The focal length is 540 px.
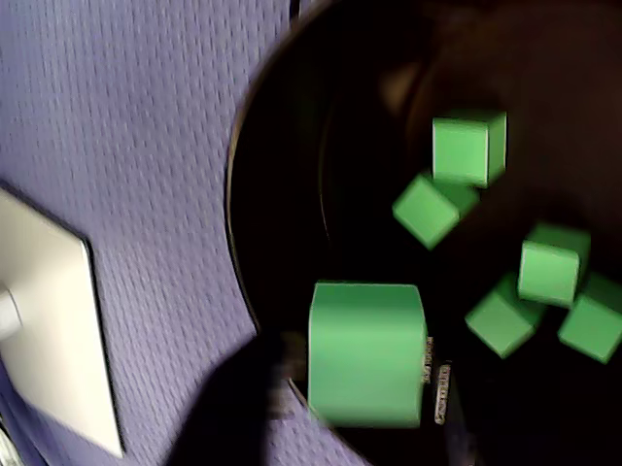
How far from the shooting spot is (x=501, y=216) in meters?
0.16

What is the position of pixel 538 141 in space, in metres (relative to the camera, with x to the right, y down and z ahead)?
(0.054, -0.025, 0.143)

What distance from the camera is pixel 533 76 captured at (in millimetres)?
137

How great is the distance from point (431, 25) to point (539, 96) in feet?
0.12

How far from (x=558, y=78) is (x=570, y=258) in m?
0.05

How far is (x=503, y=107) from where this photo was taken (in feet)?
0.48

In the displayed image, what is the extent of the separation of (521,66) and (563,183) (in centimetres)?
3.6

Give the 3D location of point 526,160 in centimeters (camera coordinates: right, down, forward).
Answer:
(5.1, -2.0, 14.7)

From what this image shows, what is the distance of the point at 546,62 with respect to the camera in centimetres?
13.4

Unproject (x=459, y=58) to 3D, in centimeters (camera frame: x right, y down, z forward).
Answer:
(3.2, -5.0, 14.7)

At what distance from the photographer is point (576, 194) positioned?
5.58 inches

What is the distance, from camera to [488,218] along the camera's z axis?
158 mm

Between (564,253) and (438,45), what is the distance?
2.75 inches

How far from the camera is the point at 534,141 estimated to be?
144mm

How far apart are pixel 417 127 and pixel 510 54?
0.04m

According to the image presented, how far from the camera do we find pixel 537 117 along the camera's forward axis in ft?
0.46

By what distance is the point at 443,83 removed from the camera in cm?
15.2

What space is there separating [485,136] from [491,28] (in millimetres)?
33
